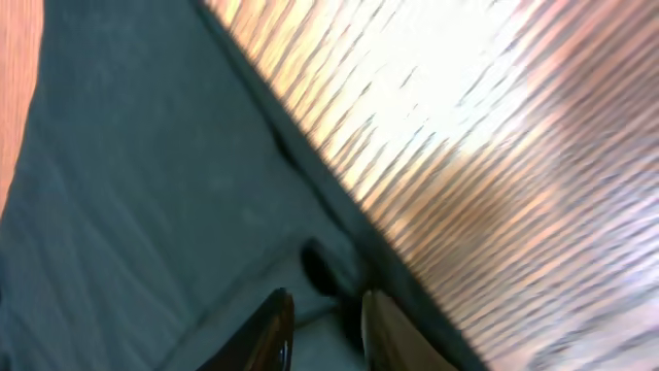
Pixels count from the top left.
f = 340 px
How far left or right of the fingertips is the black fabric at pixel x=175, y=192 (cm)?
8.0 left
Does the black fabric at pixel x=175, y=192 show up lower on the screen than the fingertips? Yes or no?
no
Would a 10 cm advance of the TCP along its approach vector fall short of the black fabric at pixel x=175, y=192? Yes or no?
no
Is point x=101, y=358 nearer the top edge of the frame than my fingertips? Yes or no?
no
